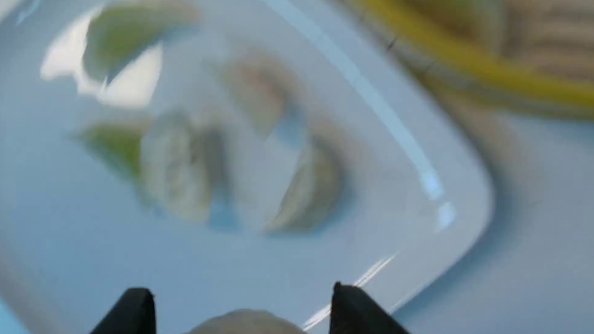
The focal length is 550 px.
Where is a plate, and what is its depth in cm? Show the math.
Location: (50, 226)
Endpoints: (23, 321), (358, 26)
Apparent size = √((358 − 23)² + (321 − 26)²) = 446 px
True size ≈ 22.7 cm
Distance from the camera = focal length × true size ÷ apparent size = 550 × 22.7 ÷ 446 = 28.0 cm
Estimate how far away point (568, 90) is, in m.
0.208
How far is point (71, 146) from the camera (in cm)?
29.1
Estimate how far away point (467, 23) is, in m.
0.232
